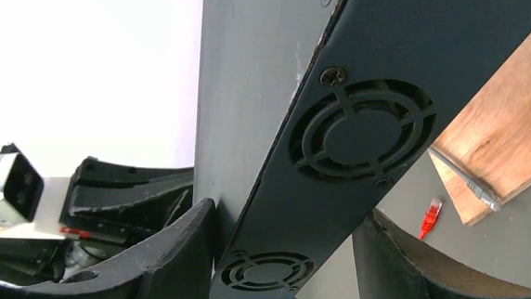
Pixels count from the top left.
To bring the red plug at (x=430, y=219) to the wooden block at (x=529, y=120), should the robot move it toward the left or the right side of the image? Format: JSON
=> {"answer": "right"}
Going by the picture alone, is the wooden block at (x=529, y=120) up or down from the red plug at (x=430, y=219)? One word. Format: JSON
=> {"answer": "up"}
